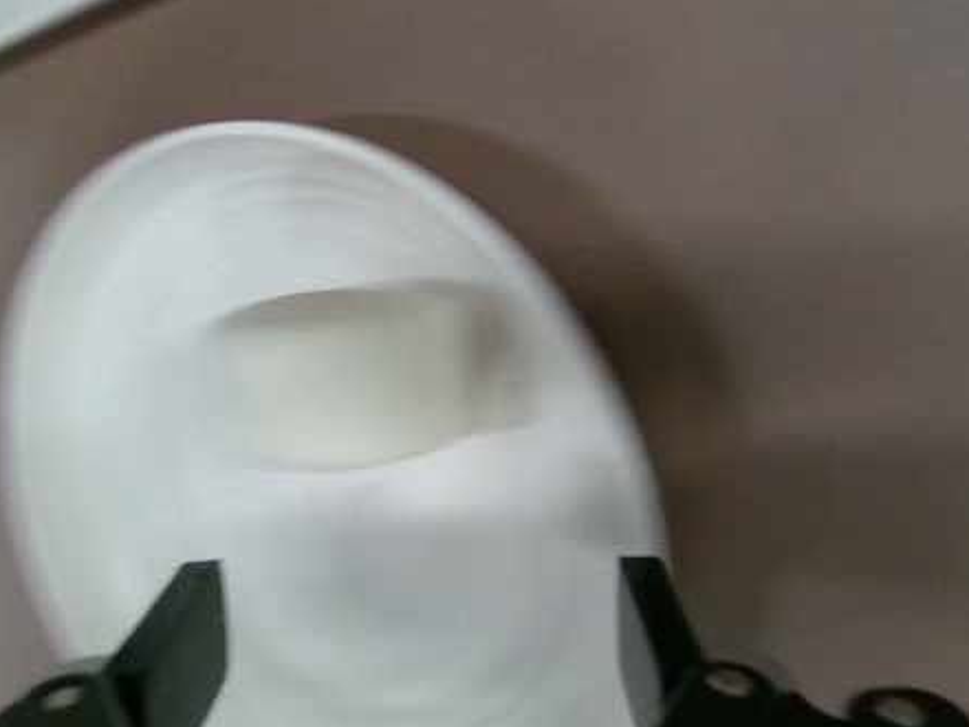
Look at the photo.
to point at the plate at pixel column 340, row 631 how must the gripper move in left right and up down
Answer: 1.1 inches left and 1.8 inches down.
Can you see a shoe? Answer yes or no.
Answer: No.
